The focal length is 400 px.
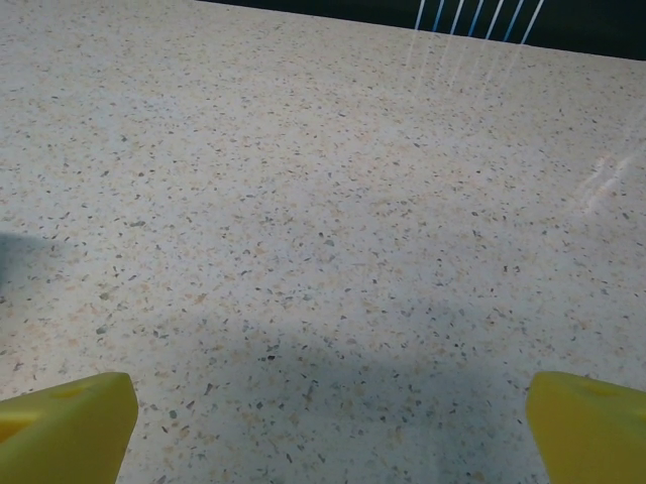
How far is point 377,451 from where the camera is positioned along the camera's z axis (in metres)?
0.150

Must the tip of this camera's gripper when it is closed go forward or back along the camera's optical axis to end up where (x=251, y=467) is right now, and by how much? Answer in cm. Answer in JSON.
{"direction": "forward", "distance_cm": 5.0}

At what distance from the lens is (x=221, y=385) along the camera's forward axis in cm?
16.0

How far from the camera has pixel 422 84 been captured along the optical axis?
0.321 meters

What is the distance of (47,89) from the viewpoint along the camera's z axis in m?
0.274

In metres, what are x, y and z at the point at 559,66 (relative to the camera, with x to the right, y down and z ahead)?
(0.218, -0.167, 0.362)

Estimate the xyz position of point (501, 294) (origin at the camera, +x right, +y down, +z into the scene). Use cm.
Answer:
(9.0, 2.5, 20.0)

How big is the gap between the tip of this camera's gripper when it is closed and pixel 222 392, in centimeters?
8.2

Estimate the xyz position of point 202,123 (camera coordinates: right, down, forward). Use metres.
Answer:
(-0.082, -0.082, 0.265)

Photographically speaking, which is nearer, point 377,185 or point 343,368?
point 343,368

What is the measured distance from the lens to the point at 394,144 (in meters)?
0.267

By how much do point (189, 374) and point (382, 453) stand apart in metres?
0.083

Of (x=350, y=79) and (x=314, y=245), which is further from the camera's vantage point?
(x=350, y=79)

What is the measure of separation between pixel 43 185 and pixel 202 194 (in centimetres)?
8.8

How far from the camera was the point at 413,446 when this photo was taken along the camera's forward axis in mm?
152

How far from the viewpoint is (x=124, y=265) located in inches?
7.54

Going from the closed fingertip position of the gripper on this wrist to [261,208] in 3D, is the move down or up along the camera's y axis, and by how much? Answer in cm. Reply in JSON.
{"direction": "up", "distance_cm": 5.6}

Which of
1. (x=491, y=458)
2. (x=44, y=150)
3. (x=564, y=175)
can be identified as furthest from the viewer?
(x=564, y=175)

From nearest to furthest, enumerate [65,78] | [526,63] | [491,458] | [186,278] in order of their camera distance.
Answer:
[491,458] → [186,278] → [65,78] → [526,63]

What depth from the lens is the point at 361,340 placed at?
17.8 centimetres

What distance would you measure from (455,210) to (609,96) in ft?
0.729

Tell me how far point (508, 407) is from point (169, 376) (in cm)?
14.1

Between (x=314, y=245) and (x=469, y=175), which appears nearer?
(x=314, y=245)

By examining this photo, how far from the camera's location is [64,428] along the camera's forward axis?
7.1cm

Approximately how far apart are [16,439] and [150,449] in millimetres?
93

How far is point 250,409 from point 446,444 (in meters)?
0.078

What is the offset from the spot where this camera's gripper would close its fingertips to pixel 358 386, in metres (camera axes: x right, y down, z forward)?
(0.013, 0.024, 0.072)
